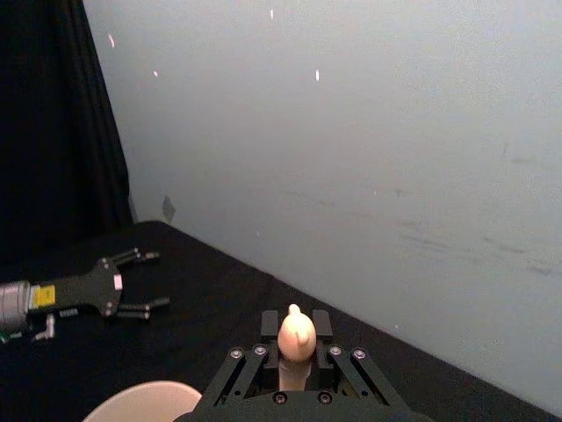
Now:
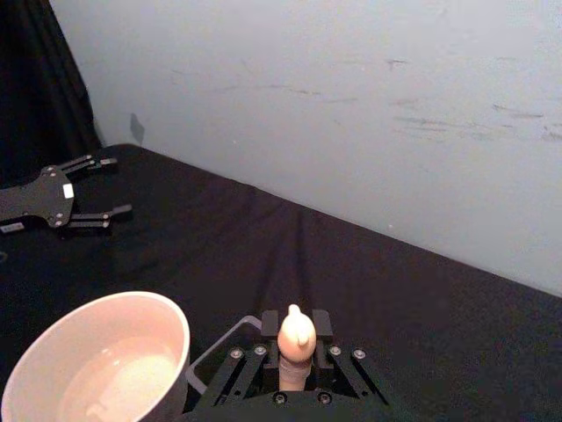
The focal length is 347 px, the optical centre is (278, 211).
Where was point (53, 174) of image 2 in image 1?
[106, 265]
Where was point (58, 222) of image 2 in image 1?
[108, 312]
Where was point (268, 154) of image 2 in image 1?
[287, 248]
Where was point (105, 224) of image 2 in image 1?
[147, 315]
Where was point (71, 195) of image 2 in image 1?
[120, 286]
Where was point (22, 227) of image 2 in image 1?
[76, 313]
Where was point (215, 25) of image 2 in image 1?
[250, 139]
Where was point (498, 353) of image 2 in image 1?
out of view
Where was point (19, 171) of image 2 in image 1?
[56, 239]
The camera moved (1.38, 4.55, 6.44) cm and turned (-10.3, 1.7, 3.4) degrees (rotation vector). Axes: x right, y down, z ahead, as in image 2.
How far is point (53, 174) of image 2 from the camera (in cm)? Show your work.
Same point in image 1: (106, 265)
Lens distortion: small
With the camera's turn undone = (106, 265) rotated by (10.3, -1.7, -3.4) degrees = (97, 213)
Parallax in x = 97 - 53 = 44 px
Pixels from centre = 97 - 278 = -181 px
Depth = (focal length · move right - pixels from centre · move ahead) / parallax = (347 · 1.38 - (-181) · 6.44) / 44 = (478.86 - (-1165.64)) / 44 = 1644.5 / 44 = 37.4 cm
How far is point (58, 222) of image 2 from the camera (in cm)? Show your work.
Same point in image 1: (108, 312)
Lens distortion: small
With the camera's turn undone = (108, 312) rotated by (10.3, -1.7, -3.4) degrees = (106, 258)
Parallax in x = 106 - 58 = 48 px
Pixels from centre = 106 - 278 = -172 px
Depth = (focal length · move right - pixels from centre · move ahead) / parallax = (347 · 1.38 - (-172) · 6.44) / 48 = (478.86 - (-1107.68)) / 48 = 1586.54 / 48 = 33.1 cm
